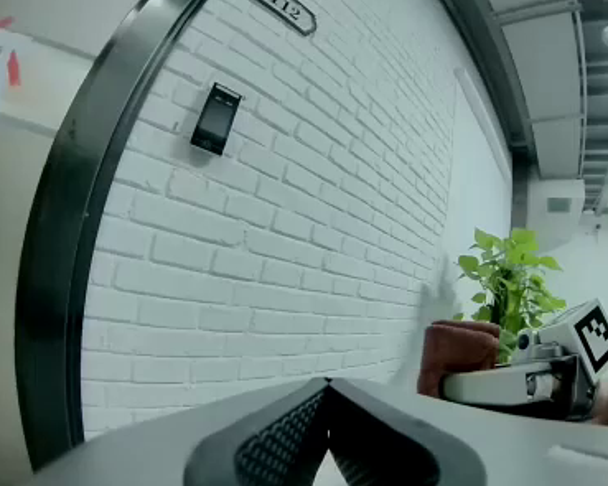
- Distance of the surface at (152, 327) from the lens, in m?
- 0.449 meters
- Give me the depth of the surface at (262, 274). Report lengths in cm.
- 60.4 centimeters
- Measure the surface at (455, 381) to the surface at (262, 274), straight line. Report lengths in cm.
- 49.3 centimeters
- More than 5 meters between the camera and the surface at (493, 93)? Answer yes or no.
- no
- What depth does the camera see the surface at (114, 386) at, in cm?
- 39.3 centimeters
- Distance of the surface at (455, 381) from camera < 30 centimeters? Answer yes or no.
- yes
